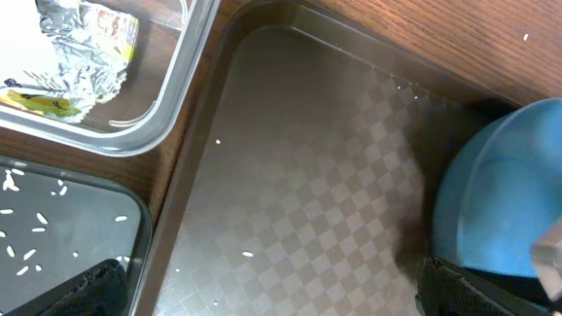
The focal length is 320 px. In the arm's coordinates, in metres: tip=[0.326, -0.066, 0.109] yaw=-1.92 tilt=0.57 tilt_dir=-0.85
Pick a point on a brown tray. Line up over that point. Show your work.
Brown tray: pixel (311, 114)
Going straight down, the gripper lands at: (215, 221)
Error right in the image ≈ 0.067 m
Error up in the image ≈ 0.074 m
Image right, in the arm's axes = (cos(yaw), sin(yaw)) = (cos(-1.92), sin(-1.92)) = (-0.342, -0.940)
Image up, in the arm's axes = (-sin(yaw), cos(yaw)) = (0.940, -0.342)
Move = error right × image right + error up × image up = 0.067 × (-0.342, -0.940) + 0.074 × (0.940, -0.342) = (0.047, -0.088) m
Goal = tip + move = (0.326, -0.066) + (0.047, -0.088) = (0.373, -0.154) m
Length of the move = √(0.047² + (-0.088)²) = 0.100 m
Already lined up (within 0.02 m)? 0.100 ≥ 0.02, so no
